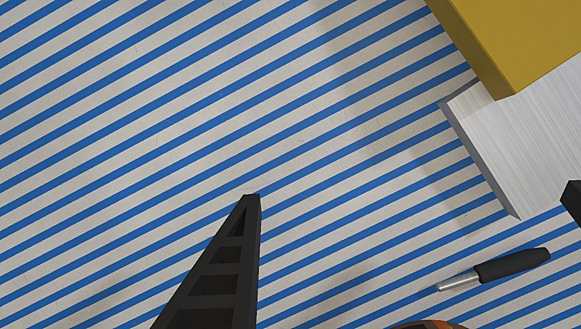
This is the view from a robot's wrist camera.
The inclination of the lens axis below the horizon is 81 deg.
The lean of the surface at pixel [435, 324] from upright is 6 deg.
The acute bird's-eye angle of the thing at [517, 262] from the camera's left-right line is 20 deg.
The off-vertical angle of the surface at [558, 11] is 82 deg.
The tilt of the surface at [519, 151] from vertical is 90 deg.
